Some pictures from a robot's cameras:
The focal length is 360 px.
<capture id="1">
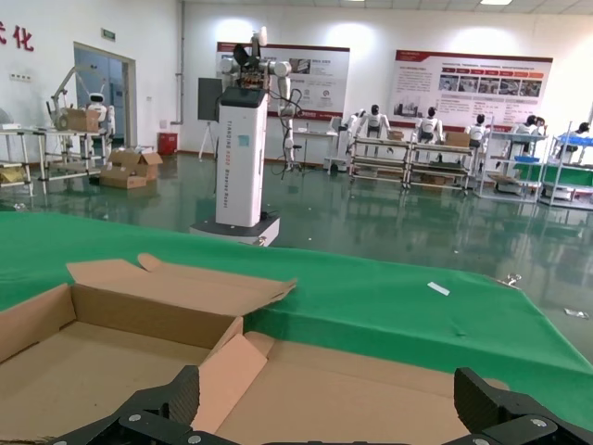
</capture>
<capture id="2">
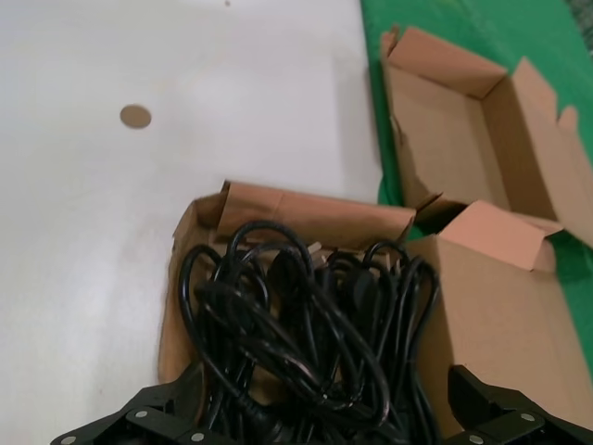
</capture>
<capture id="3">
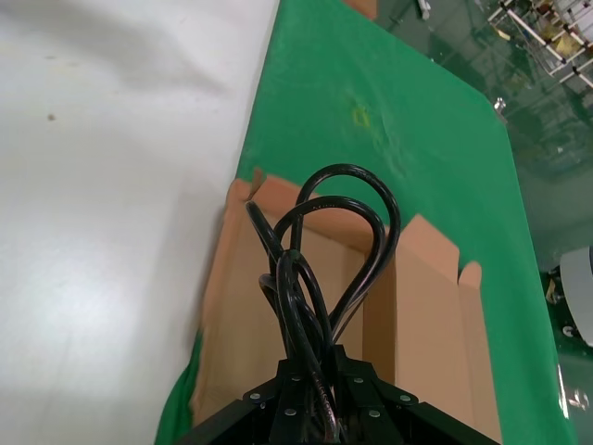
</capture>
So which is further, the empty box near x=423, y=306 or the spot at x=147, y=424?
The empty box near x=423, y=306.
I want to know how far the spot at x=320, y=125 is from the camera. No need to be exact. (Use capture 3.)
2 feet.
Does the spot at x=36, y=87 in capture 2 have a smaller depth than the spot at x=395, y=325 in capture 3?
Yes.
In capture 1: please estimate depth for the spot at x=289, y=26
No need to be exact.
21 feet.
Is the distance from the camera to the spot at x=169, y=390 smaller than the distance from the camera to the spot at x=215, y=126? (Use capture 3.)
Yes.
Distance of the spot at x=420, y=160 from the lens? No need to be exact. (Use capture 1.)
20 feet.
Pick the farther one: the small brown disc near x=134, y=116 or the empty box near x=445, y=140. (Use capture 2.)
The empty box.
